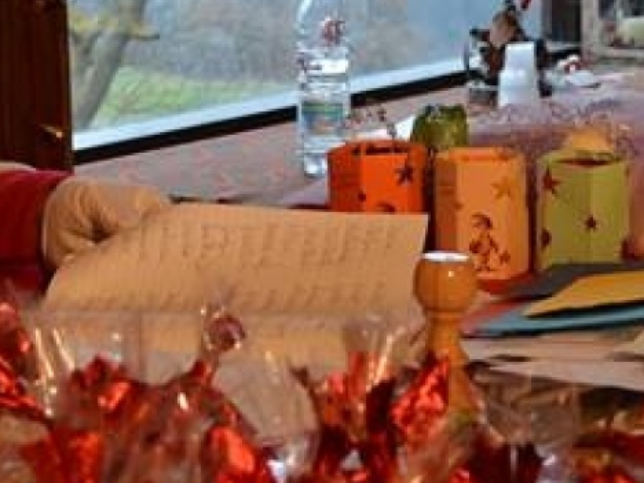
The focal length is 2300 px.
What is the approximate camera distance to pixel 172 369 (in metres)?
1.26

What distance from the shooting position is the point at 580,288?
1876 millimetres

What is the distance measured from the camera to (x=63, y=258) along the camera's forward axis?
217cm

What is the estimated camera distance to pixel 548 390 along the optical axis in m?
1.61

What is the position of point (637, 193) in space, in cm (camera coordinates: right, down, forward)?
(28, -4, 209)

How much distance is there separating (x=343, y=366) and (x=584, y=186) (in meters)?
0.72

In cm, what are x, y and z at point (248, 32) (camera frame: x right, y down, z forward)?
(-18, -52, 573)

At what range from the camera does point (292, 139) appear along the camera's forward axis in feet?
17.5

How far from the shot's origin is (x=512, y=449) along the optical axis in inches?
41.1

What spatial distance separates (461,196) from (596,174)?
0.12 m

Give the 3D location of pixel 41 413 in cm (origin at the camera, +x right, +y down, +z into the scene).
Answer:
(-13, 8, 106)

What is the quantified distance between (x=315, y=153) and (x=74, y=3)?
930 mm

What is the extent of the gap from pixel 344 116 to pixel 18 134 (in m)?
1.38

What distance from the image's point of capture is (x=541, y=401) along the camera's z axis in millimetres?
1292

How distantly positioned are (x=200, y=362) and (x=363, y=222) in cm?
76

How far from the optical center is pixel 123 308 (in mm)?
1708

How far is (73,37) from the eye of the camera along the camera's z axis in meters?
5.35
